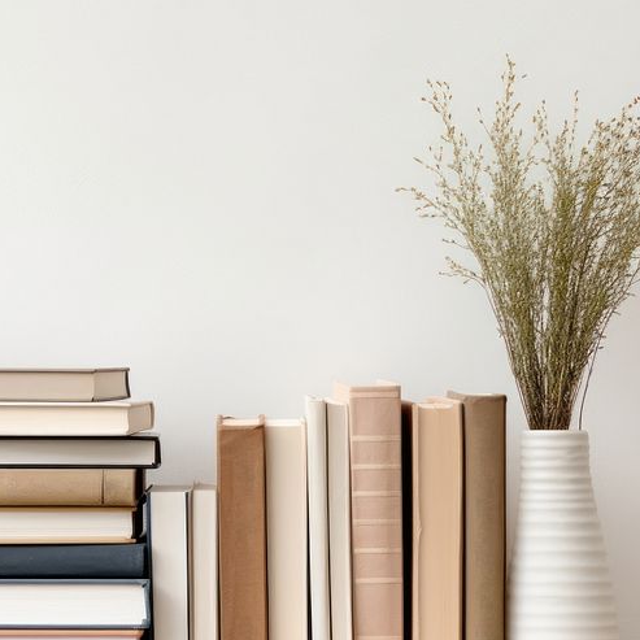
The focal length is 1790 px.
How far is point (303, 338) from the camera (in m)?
1.443
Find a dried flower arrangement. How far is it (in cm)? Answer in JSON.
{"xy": [554, 233], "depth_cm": 130.5}
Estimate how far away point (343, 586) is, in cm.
130.8
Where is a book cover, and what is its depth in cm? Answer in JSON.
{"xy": [243, 560], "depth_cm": 130.5}
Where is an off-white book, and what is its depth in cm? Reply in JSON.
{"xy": [318, 544], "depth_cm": 130.5}
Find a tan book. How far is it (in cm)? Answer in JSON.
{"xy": [377, 538], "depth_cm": 130.2}
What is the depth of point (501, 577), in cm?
130.4
